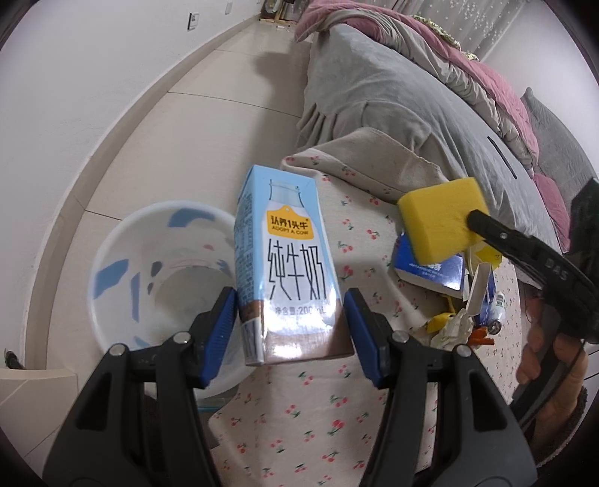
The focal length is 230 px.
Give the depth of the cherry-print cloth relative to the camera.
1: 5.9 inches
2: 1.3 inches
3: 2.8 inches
1
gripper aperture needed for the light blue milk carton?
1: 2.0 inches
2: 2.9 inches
1
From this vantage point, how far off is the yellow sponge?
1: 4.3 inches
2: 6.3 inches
2
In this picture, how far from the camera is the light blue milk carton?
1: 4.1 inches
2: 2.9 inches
1
